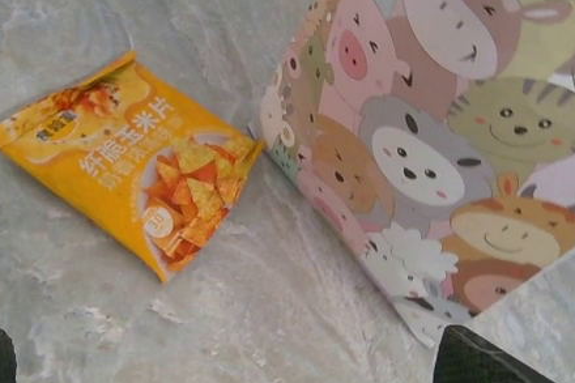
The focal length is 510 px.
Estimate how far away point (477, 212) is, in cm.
24.9
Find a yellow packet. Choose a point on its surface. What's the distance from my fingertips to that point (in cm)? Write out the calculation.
Where the fingertips would meet: at (225, 355), depth ≈ 9.6 cm
Yellow packet: at (116, 143), depth ≈ 34.9 cm
Forward = object depth - fingertip depth = 34.9 - 9.6 = 25.3 cm
Right of the fingertips ≈ -7.0 cm
Down from the fingertips ≈ -5.7 cm
Straight-line distance = √(forward² + right² + down²) = √(25.3² + (-7.0)² + (-5.7)²) = 26.9 cm
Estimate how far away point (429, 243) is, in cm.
28.0
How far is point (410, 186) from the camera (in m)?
0.27
